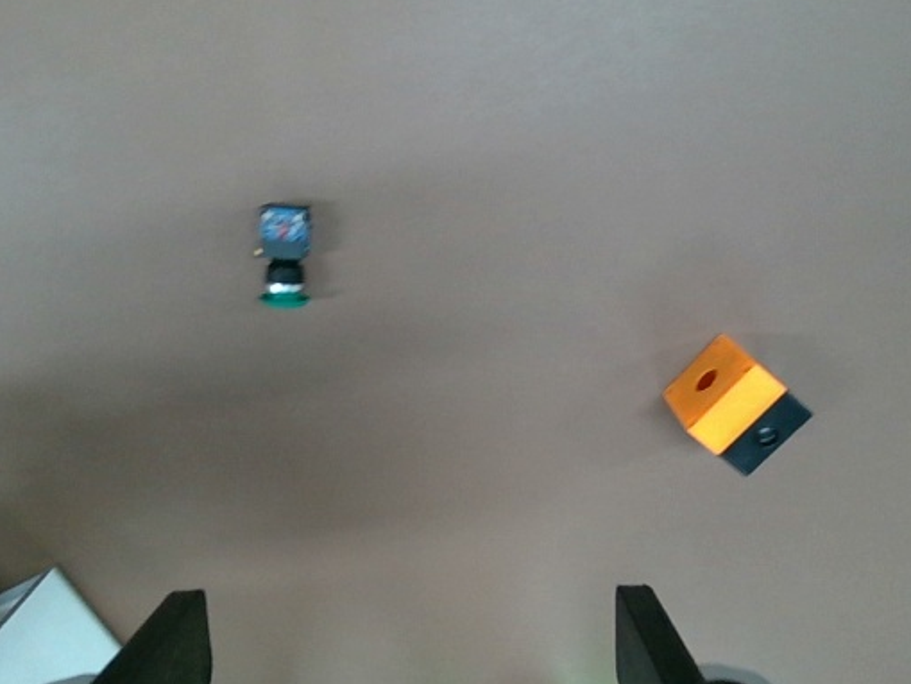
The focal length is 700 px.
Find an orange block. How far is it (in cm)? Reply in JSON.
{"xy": [723, 393], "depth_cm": 52.3}
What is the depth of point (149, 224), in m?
0.552
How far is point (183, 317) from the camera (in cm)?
57.7
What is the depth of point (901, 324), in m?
0.579
